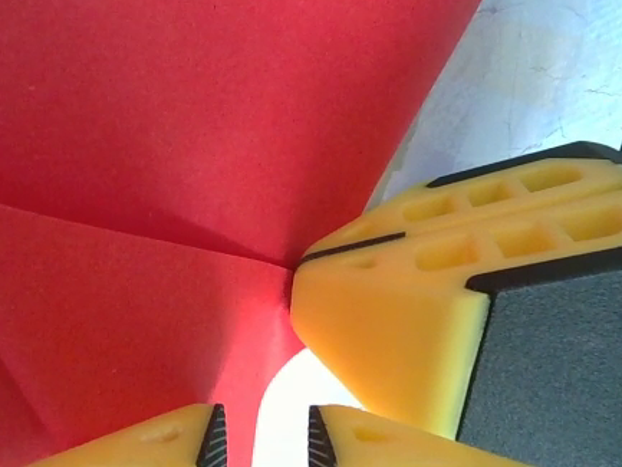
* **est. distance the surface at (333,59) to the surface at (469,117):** 59 millimetres.
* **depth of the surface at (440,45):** 118 millimetres.
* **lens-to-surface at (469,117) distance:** 143 millimetres.
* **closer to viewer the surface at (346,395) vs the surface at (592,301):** The surface at (592,301).
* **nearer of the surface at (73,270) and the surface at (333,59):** The surface at (73,270).
